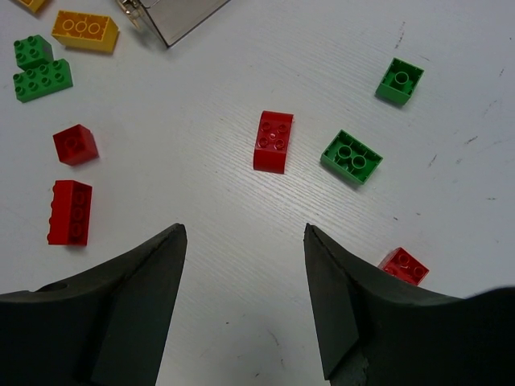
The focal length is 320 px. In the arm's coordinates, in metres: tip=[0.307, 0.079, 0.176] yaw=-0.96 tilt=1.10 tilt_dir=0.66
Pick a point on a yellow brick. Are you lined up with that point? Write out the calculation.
Yellow brick: at (86, 31)
Where the gripper would land, going straight down: (265, 250)
Error right in the image ≈ -0.200 m
Error up in the image ≈ 0.239 m
Image right, in the arm's axes = (cos(yaw), sin(yaw)) = (cos(-0.96), sin(-0.96)) = (0.574, -0.819)
Image up, in the arm's axes = (-sin(yaw), cos(yaw)) = (0.819, 0.574)
Move = error right × image right + error up × image up = -0.200 × (0.574, -0.819) + 0.239 × (0.819, 0.574) = (0.081, 0.301) m
Target = tip + move = (0.307, 0.079) + (0.081, 0.301) = (0.388, 0.380) m
Length of the move = √(0.081² + 0.301²) = 0.312 m
Lined up (within 0.02 m)? 0.312 ≥ 0.02, so no
